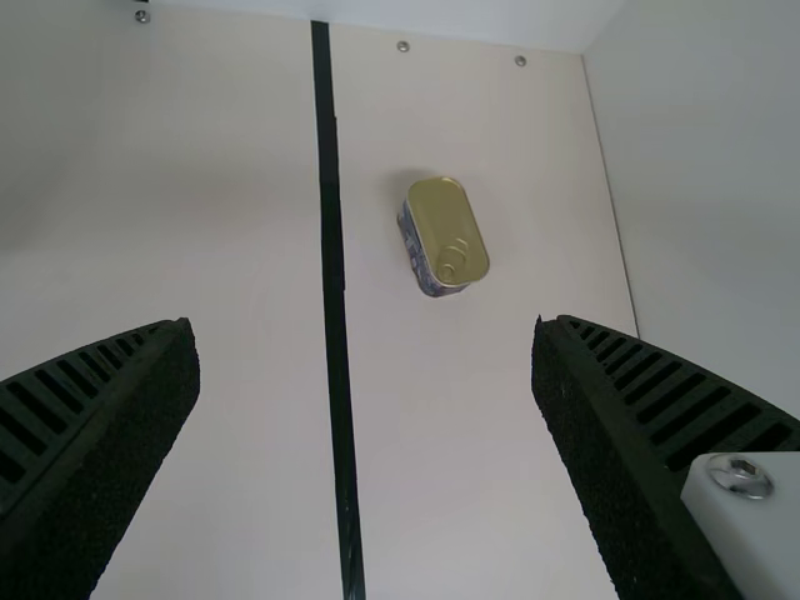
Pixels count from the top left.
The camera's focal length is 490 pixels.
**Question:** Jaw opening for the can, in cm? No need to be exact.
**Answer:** About 7 cm.

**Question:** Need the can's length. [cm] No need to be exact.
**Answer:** About 10 cm.

